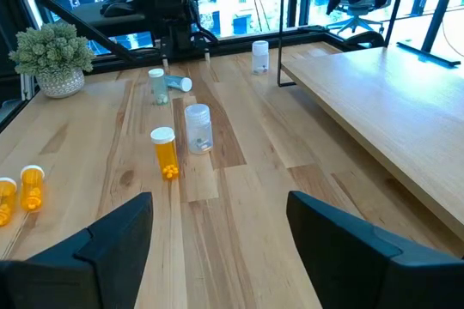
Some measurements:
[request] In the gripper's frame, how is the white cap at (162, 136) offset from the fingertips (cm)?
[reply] Measured from the fingertips in the gripper frame, the white cap at (162, 136) lies 5.1 centimetres to the left, 3.4 centimetres down and 20.6 centimetres forward.
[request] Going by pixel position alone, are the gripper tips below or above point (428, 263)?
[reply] The gripper tips appear above point (428, 263) in the image.
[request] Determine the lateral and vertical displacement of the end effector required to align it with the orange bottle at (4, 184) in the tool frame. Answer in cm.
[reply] Move 24.6 centimetres to the left and 9.6 centimetres down.
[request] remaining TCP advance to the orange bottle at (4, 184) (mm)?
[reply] Around 205 millimetres forward.
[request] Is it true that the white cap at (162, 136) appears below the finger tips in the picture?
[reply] No.
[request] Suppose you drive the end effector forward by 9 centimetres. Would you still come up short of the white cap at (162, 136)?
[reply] Yes
